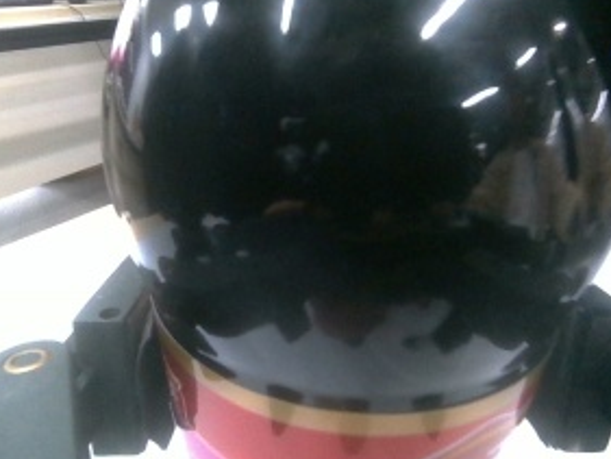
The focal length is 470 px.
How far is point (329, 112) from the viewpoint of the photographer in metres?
0.046

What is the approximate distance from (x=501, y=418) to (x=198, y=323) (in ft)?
0.148

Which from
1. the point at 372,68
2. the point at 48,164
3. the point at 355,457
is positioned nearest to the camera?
the point at 372,68

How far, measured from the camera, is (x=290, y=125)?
47mm

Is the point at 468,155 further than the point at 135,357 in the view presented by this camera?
No

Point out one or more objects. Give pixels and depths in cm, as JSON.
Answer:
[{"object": "bottle", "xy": [370, 190], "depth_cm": 4.8}]

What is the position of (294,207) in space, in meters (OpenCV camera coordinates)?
(-0.001, -0.002, 0.050)

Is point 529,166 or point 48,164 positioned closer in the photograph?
point 529,166

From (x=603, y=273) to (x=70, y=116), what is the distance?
1499 millimetres

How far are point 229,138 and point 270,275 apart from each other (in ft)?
0.052

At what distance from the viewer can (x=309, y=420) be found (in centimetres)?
6.3

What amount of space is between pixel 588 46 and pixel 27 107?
1.546 m

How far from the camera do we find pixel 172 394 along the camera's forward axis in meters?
0.080

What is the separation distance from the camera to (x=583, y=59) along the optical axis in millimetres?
50

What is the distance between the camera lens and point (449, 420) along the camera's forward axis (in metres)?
0.064

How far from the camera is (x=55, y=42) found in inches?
39.40

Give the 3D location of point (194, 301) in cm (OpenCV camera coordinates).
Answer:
(-1.4, 0.9, 6.0)

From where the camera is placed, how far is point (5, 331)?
0.264 metres
